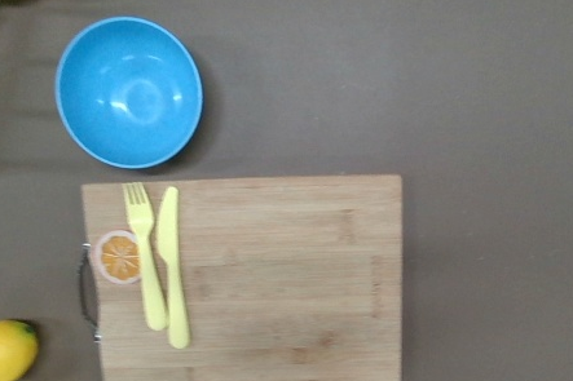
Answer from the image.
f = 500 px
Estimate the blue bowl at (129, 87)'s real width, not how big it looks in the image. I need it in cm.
13.4 cm
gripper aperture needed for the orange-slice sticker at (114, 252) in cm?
4.6 cm
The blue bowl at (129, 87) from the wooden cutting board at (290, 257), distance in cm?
23.3 cm
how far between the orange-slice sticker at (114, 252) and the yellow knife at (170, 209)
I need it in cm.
7.5 cm
